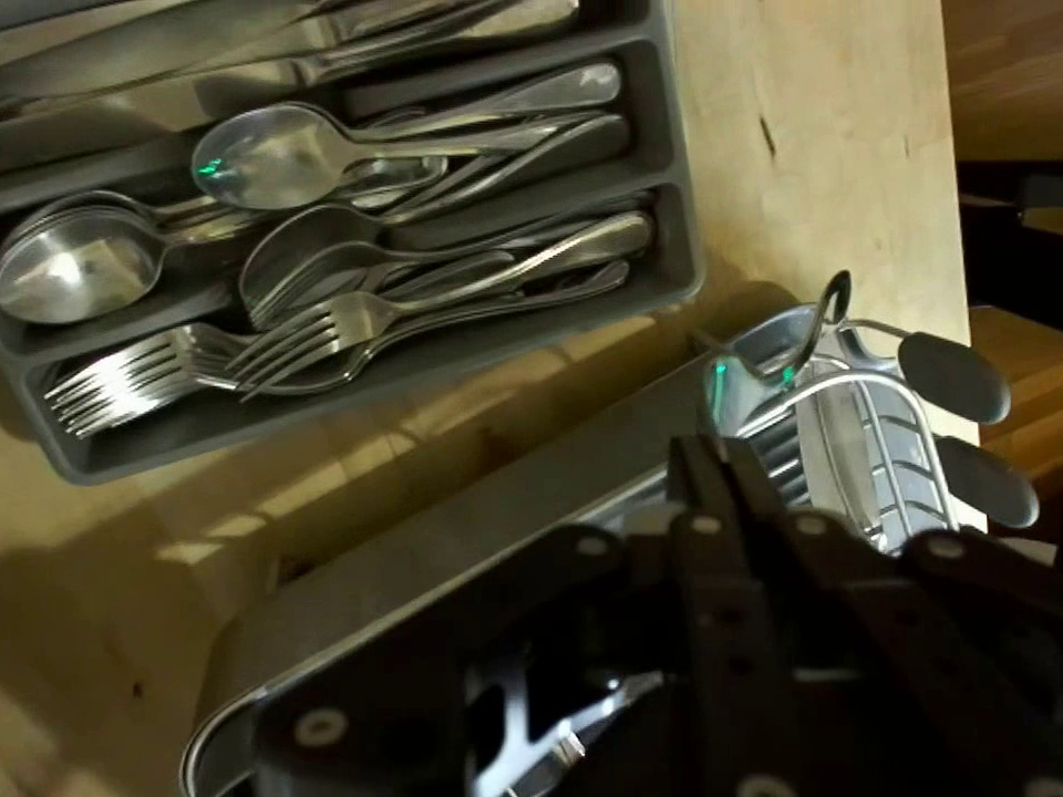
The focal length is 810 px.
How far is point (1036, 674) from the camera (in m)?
0.107
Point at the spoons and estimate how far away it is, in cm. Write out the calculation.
Pixel: (78, 265)
Endpoints: (104, 207), (135, 300)
Span in the image = √((135 − 104)² + (300 − 207)²) = 98 px
Real span ≈ 3.9 cm
Distance from the camera = focal length × real span / span in the image = 810 × 3.9 / 98 = 32.2 cm
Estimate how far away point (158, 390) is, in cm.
36.6
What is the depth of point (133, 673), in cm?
44.6
